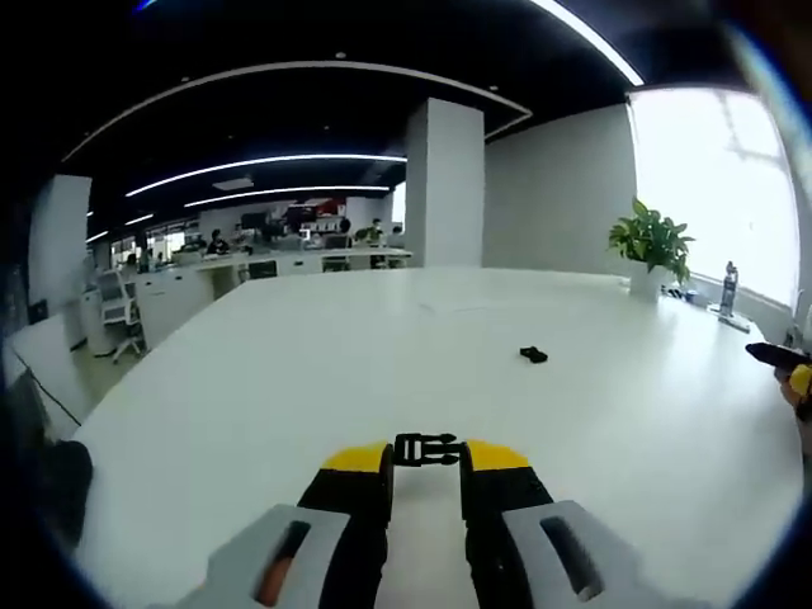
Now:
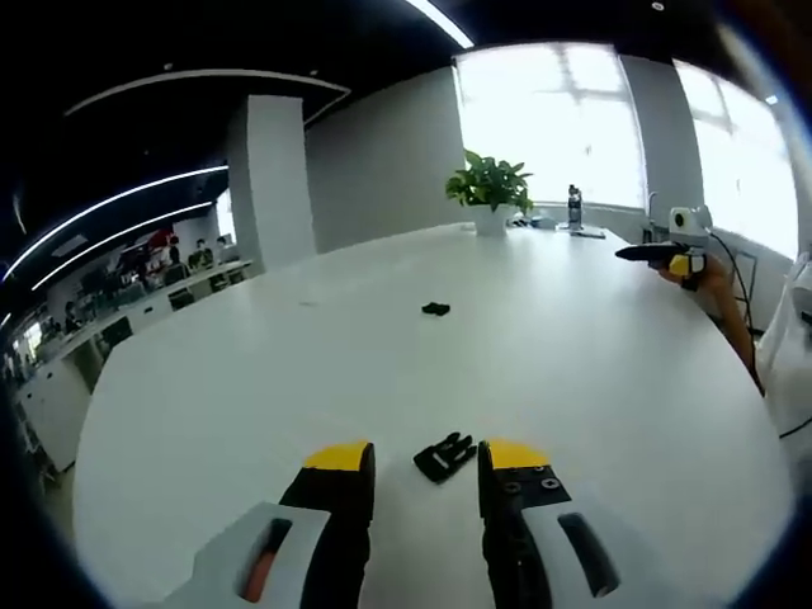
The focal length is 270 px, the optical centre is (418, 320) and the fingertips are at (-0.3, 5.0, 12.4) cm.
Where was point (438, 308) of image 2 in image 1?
[535, 354]
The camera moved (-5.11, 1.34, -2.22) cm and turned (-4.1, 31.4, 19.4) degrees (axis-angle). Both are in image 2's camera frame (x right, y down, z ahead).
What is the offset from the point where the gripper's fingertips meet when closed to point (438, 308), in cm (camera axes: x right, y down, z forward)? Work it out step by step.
Match in image 1: (535, 354)
Lens distortion: too large to triangulate
Estimated depth ≈ 31.1 cm
Right of the camera = (x − centre x) × depth ÷ focal length = (438 − 418) × 31.1 ÷ 270 = 2.3 cm
Down from the camera = (y − centre y) × depth ÷ focal length = (308 − 320) × 31.1 ÷ 270 = -1.4 cm
Offset = (right, down, depth) − fingertips = (2.3, -1.4, 31.1) − (-0.3, 5.0, 12.4) = (2.6, -6.4, 18.7) cm
If I closed now, would that point be between the fingertips? no
